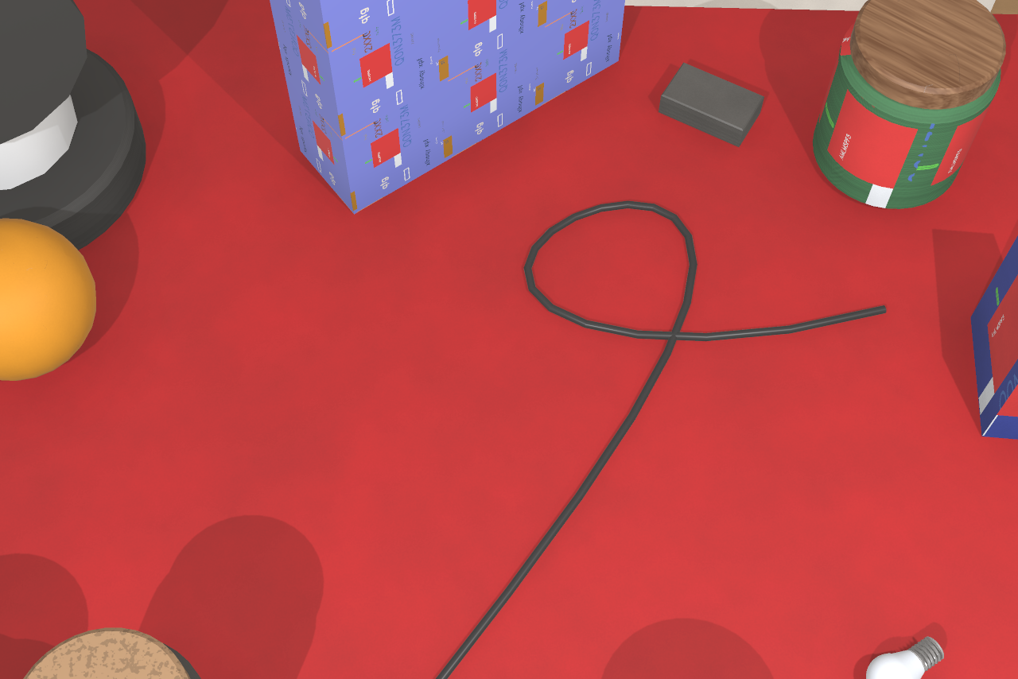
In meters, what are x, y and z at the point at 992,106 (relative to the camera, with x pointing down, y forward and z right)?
(-0.132, 0.766, 0.274)

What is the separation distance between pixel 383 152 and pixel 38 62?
0.573 ft

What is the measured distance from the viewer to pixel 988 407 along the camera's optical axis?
0.652 m

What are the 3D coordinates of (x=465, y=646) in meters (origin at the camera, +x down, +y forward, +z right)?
(0.137, 0.602, -0.019)

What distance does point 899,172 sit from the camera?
69.6 centimetres

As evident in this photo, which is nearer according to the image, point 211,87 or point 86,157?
point 86,157

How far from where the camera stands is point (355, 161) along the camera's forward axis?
0.690 m

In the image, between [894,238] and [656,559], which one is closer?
[656,559]

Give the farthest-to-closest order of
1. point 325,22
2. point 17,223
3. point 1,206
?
point 1,206, point 17,223, point 325,22

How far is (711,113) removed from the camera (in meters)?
0.743

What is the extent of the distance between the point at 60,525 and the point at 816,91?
0.469 meters

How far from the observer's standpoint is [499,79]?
2.358 feet

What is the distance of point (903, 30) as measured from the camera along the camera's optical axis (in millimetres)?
666

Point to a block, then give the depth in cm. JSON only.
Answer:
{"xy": [711, 104], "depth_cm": 74.6}

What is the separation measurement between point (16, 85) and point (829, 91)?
403mm

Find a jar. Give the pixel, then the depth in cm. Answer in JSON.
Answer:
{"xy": [907, 98], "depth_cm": 65.5}

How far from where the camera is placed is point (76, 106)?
71.8 centimetres

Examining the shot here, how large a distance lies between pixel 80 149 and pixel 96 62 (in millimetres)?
60

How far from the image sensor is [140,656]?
49.3cm
